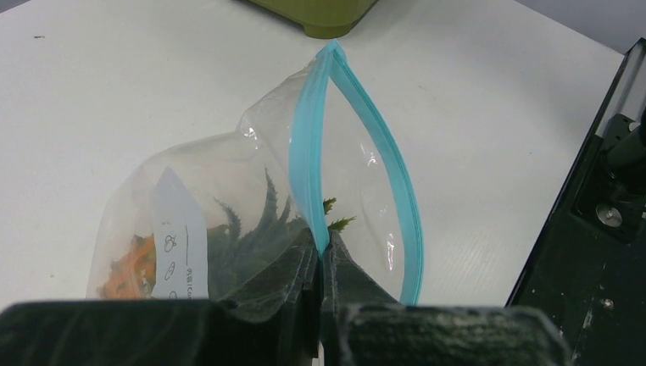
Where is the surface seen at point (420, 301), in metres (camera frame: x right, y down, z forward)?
(0.093, 0.113, 0.344)

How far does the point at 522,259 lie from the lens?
37.5 centimetres

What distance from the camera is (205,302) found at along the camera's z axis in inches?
1.39

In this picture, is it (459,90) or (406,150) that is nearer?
(406,150)

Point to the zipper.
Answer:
[394, 181]

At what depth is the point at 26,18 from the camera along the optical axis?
49.3 cm

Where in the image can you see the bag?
(225, 181)

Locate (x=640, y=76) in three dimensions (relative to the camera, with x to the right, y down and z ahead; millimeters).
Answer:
(488, -164, 549)

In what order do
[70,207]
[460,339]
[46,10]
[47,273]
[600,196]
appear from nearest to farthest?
[460,339]
[47,273]
[70,207]
[600,196]
[46,10]

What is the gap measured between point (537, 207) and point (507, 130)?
0.11 m

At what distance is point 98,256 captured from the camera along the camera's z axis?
34.0 cm

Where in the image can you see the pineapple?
[253, 243]

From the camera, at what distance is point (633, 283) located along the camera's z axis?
14.46 inches

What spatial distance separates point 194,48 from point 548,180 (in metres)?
0.48

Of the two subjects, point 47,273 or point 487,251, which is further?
point 487,251

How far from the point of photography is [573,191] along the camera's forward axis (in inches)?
16.58

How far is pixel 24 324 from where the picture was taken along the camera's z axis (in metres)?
0.03

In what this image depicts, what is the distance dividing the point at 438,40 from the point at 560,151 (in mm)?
235

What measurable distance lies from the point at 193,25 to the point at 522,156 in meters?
0.47

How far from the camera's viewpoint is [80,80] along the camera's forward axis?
44.8 centimetres
